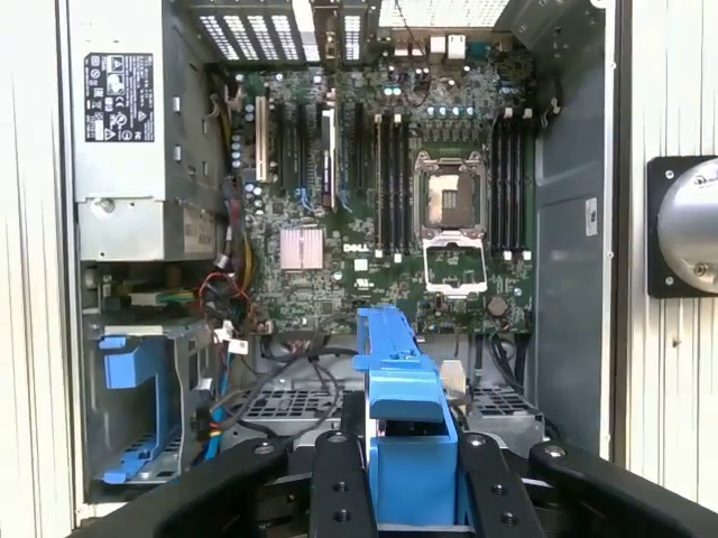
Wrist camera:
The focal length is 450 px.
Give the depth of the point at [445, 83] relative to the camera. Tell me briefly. Close to 46.4 cm.
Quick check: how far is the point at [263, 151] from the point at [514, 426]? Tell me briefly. 36.2 cm
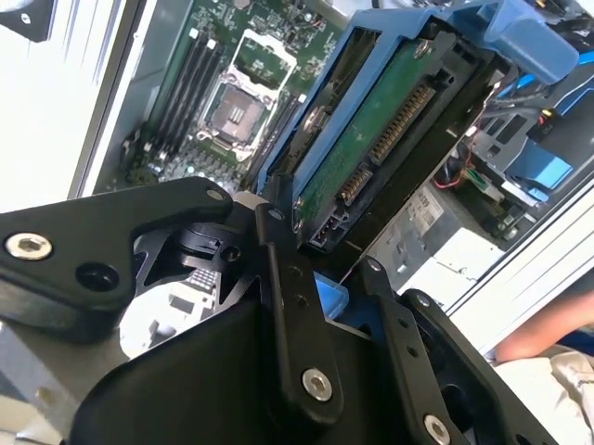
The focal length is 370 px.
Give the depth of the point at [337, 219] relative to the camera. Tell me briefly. Close to 12.3 cm.
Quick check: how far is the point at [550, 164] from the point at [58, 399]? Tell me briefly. 40.3 cm
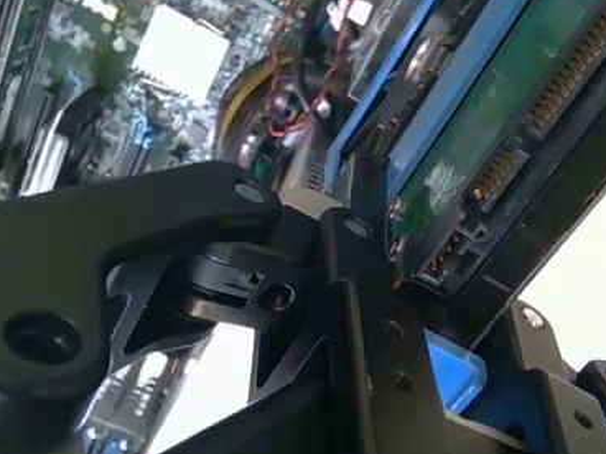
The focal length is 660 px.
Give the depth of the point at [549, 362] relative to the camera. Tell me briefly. Close to 11.2 cm.
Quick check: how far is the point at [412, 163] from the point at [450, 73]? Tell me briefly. 2.3 cm
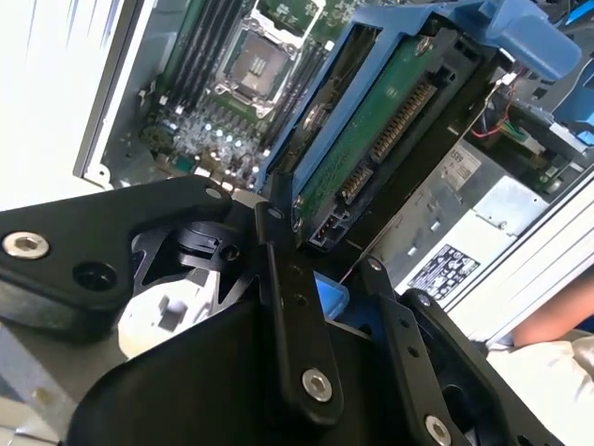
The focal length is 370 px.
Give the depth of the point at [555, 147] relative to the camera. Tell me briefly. Close to 36.3 cm.
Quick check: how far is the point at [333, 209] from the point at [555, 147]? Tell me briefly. 34.8 cm
